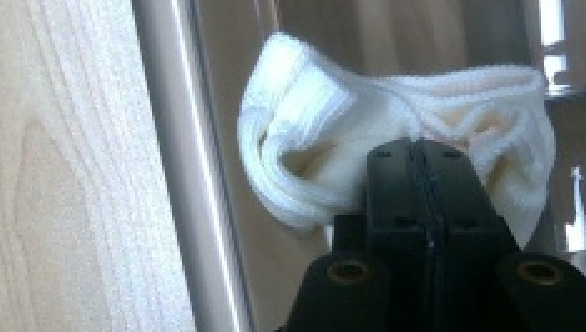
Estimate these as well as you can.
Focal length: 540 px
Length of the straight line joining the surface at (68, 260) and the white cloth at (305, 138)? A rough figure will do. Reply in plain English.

Somewhere around 4 in.

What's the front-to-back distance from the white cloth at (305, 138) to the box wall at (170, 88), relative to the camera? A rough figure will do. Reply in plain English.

I'd say 2 in.

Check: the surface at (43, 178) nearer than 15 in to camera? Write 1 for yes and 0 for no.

1

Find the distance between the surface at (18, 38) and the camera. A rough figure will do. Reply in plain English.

The surface at (18, 38) sits about 7 in away.

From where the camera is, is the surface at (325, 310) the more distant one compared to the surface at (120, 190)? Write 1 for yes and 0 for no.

0

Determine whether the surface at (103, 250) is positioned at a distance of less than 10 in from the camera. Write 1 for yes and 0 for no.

1

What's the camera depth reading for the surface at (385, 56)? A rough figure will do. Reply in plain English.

Estimated at 6 in.

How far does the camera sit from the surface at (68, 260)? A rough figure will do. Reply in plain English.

About 7 in from the camera.

